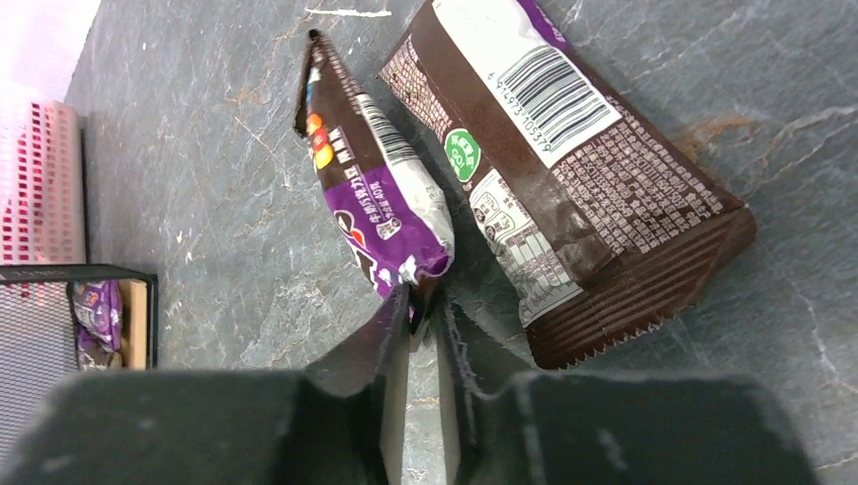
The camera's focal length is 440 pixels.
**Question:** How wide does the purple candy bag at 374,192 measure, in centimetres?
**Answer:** Probably around 3.6 cm.

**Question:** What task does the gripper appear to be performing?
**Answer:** Grasping a small snack packet

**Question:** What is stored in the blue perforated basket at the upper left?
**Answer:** The perforated basket at the upper left is pink, not blue, and its contents cannot be clearly seen.

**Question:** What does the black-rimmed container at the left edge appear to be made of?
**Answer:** Metal mesh

